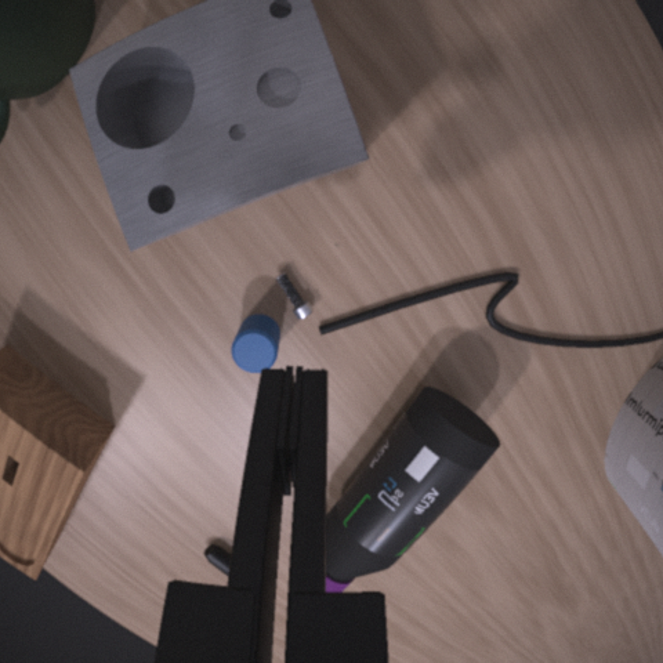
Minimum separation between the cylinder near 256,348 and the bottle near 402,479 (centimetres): 7.2
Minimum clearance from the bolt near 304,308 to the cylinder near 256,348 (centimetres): 1.1
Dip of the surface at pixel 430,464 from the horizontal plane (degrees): 29
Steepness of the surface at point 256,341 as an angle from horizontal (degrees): 1
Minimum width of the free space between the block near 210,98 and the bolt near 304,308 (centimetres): 3.7
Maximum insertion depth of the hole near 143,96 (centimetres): 3.6
